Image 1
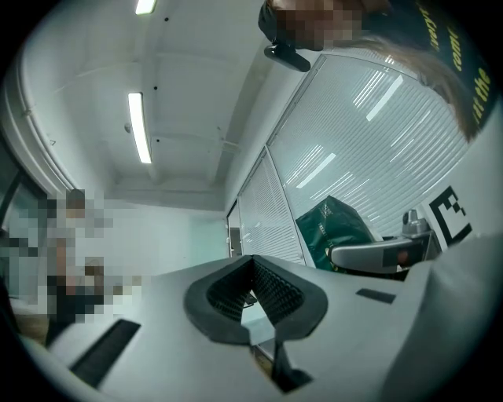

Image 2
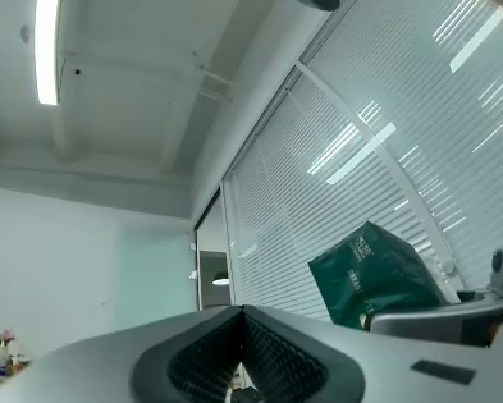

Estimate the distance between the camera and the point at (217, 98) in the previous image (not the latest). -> ~1.52 meters
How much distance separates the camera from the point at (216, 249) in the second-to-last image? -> ~2.39 meters
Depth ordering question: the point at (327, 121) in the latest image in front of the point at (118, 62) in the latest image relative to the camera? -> yes
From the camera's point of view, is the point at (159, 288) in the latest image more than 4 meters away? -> no
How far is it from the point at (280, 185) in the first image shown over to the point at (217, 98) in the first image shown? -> ~1.74 meters
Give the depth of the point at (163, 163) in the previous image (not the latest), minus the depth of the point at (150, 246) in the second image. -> 0.39 meters
